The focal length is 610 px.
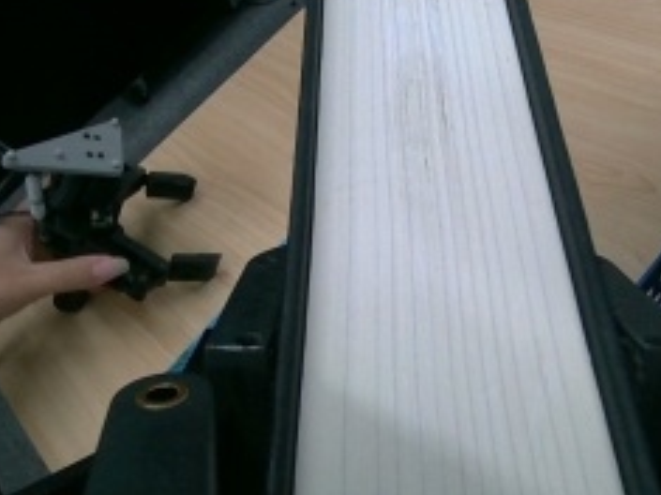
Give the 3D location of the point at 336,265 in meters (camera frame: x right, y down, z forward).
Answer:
(0.001, 0.003, 0.085)

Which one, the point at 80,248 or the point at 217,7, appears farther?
the point at 217,7

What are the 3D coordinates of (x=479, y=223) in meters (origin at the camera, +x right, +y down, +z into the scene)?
(0.022, -0.004, 0.089)

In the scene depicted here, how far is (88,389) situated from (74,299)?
8.1 cm

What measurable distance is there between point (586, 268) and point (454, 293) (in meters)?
0.02

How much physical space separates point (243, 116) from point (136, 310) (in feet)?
0.69

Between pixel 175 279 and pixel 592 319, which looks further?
pixel 175 279

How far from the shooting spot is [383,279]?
3.30 inches

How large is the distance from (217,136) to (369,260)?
1.725 feet

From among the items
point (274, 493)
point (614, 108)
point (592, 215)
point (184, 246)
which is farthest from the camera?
point (184, 246)

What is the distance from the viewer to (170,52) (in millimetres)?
1711

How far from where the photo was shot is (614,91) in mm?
447

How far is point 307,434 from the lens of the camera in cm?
7.1

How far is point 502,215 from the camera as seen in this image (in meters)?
0.09

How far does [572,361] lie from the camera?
7.4cm

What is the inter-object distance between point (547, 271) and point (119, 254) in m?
0.41

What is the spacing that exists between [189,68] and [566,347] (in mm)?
1810

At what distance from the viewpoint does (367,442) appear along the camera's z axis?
70 millimetres

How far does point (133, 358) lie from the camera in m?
0.48

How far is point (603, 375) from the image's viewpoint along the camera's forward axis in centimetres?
7.1

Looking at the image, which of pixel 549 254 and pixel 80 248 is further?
pixel 80 248

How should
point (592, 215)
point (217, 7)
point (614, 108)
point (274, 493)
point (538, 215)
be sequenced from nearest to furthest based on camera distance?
point (274, 493) < point (538, 215) < point (592, 215) < point (614, 108) < point (217, 7)

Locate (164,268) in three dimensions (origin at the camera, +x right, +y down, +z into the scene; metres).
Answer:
(-0.121, 0.015, 0.456)
